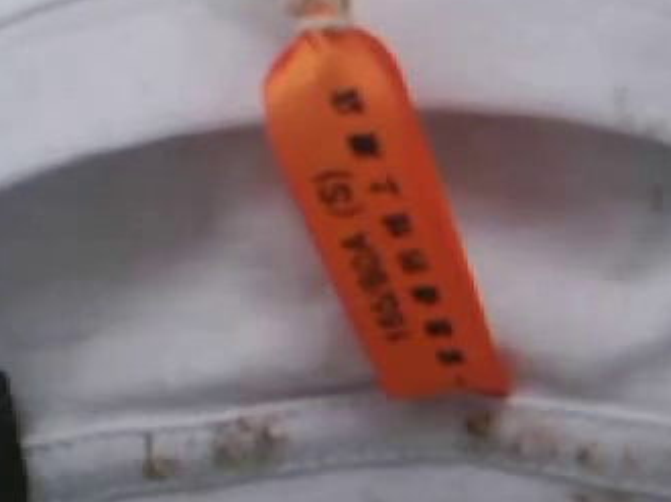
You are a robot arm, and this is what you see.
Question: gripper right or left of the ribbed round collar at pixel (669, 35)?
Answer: left

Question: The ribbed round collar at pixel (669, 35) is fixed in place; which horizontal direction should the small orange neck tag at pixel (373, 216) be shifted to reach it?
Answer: right

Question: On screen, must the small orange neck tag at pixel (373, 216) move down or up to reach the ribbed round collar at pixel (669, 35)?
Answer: up

